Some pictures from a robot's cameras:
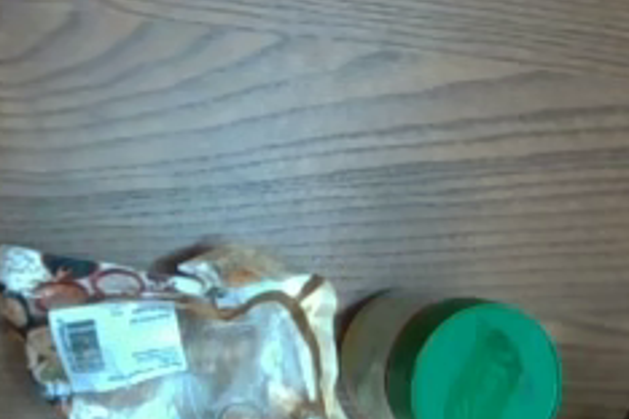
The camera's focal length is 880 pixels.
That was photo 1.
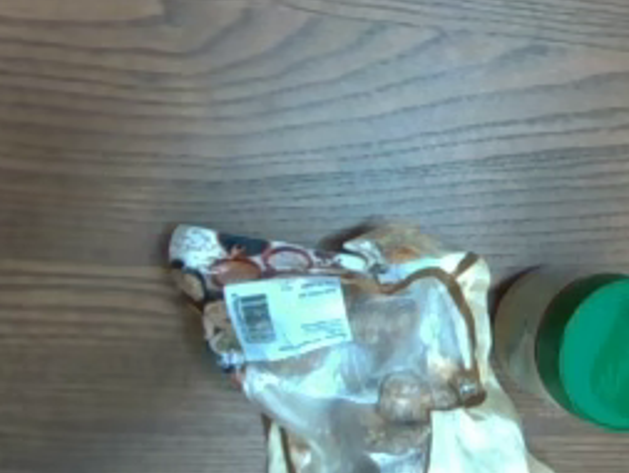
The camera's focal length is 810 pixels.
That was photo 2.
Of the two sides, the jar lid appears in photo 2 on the right.
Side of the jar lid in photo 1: right.
